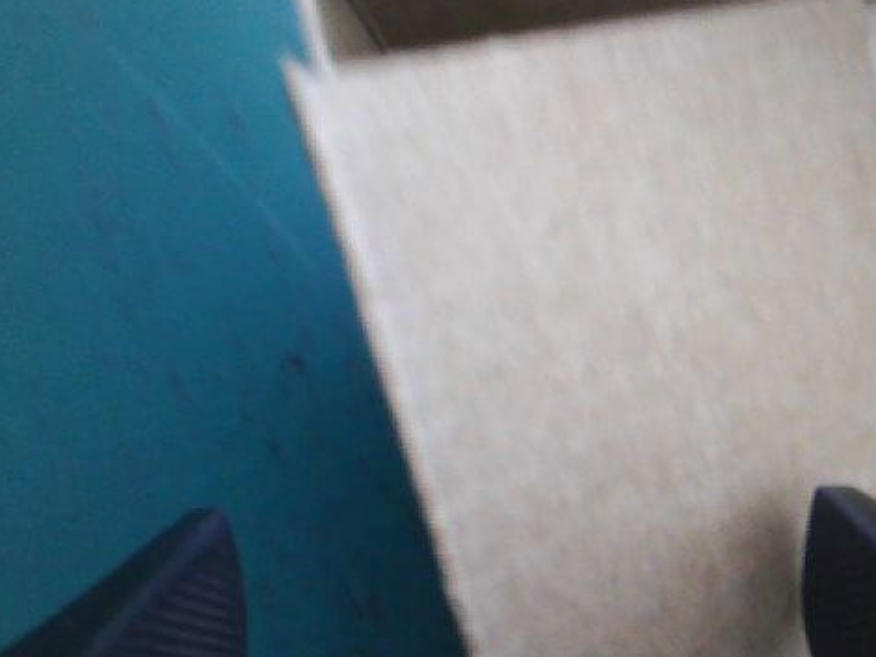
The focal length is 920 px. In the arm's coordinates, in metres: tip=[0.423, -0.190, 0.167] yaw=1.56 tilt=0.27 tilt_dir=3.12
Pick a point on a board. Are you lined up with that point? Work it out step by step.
Board: at (650, 391)
Spot straight below the gripper: (523, 566)
Gap right in the image ≈ 0.016 m
Gap up in the image ≈ 0.024 m
Image right, in the arm's axes = (cos(yaw), sin(yaw)) = (cos(1.56), sin(1.56)) = (0.011, 1.000)
Image up, in the arm's axes = (-sin(yaw), cos(yaw)) = (-1.000, 0.011)
Move = gap right × image right + gap up × image up = 0.016 × (0.011, 1.000) + 0.024 × (-1.000, 0.011) = (-0.024, 0.016) m
Goal = tip + move = (0.423, -0.190) + (-0.024, 0.016) = (0.399, -0.174) m
Length of the move = √((-0.024)² + 0.016²) = 0.029 m
Lined up (within 0.02 m)? 0.029 ≥ 0.02, so no
